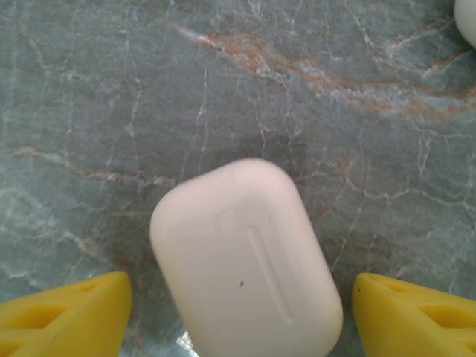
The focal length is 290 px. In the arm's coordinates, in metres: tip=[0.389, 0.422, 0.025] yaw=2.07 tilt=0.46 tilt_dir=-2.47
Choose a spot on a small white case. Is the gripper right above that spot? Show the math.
Small white case: at (236, 249)
Spot straight below the gripper: (242, 285)
Error right in the picture ≈ 0.000 m
Error up in the picture ≈ 0.016 m
Picture right, in the arm's axes = (cos(yaw), sin(yaw)) = (cos(2.07), sin(2.07)) = (-0.479, 0.878)
Picture up, in the arm's axes = (-sin(yaw), cos(yaw)) = (-0.878, -0.479)
Move = error right * picture right + error up * picture up = 0.000 * (-0.479, 0.878) + 0.016 * (-0.878, -0.479) = (-0.014, -0.008) m
New position = tip + move = (0.389, 0.422) + (-0.014, -0.008) = (0.375, 0.414) m
Distance to move = sqrt((-0.014)^2 + (-0.008)^2) = 0.016 m
Lined up (within 0.02 m)? 0.016 < 0.02, so yes
